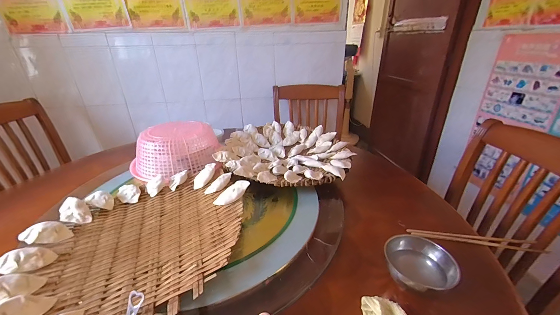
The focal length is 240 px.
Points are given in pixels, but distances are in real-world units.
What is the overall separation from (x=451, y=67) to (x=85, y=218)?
2.17 meters

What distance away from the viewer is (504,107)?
1472 mm

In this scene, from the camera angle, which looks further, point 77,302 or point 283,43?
point 283,43

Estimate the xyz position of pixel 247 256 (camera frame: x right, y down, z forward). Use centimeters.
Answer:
(-5.9, 18.2, 44.6)

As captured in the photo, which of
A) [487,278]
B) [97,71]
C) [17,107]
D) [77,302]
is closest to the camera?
[77,302]

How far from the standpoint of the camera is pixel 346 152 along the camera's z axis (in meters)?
0.71

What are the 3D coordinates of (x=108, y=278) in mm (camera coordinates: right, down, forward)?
(-269, 190, 382)

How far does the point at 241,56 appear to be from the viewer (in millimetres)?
1326

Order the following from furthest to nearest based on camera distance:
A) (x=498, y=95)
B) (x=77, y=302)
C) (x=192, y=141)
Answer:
(x=498, y=95) > (x=192, y=141) > (x=77, y=302)

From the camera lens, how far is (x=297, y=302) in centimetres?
39.3

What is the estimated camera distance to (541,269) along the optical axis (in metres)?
1.20

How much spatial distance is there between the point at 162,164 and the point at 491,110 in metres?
1.91

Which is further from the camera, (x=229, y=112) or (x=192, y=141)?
(x=229, y=112)

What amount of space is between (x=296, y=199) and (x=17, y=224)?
66.3 cm

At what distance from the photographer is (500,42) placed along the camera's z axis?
138.7 cm

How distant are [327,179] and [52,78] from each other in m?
1.46

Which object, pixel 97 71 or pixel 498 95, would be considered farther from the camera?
pixel 498 95

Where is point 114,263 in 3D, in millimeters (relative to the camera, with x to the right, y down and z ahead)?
(-278, 179, 408)

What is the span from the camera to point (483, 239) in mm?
531

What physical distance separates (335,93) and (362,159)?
0.61 metres

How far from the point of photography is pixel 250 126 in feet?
2.85

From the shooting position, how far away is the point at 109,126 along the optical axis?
1.36 metres

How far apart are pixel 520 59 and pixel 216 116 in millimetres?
1749
